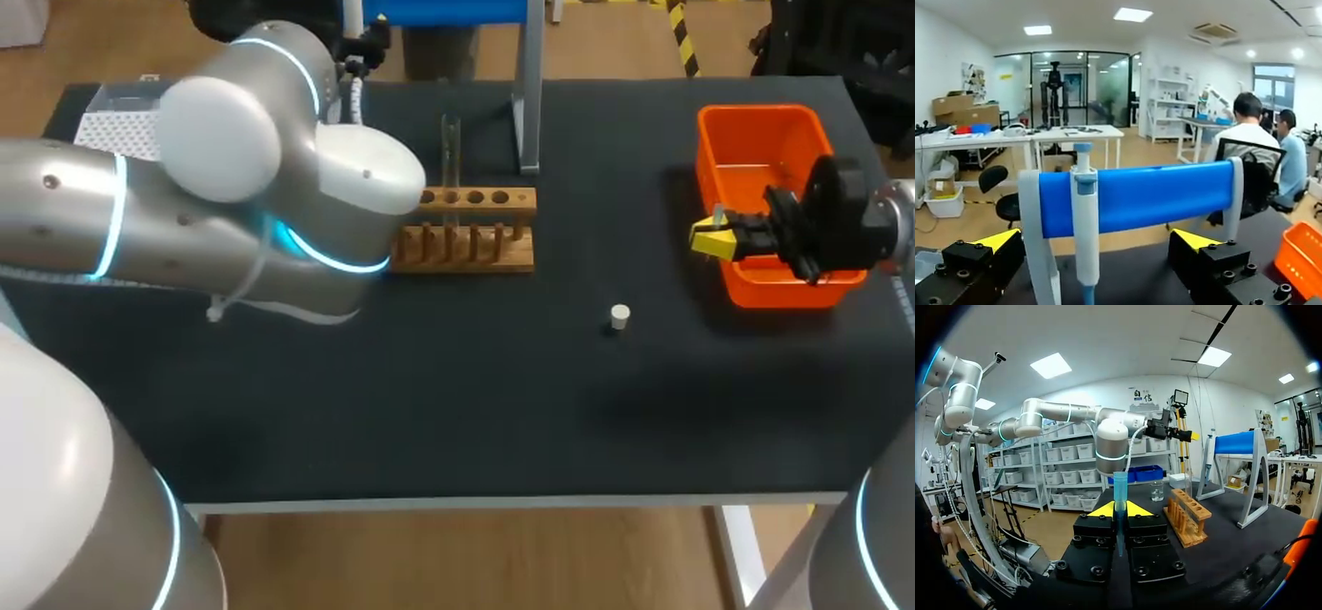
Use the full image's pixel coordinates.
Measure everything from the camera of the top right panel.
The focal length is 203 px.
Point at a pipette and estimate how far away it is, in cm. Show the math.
Position in the image: (1086, 206)
Opposite edges: (1073, 232), (1098, 231)
Apparent size = √((1098 − 1073)² + (232 − 231)²) = 25 px
True size ≈ 2.3 cm
Depth = focal length × true size / apparent size = 203 × 2.3 / 25 = 18.7 cm
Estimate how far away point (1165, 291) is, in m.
0.321
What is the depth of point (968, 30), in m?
2.939
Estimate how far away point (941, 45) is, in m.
2.207
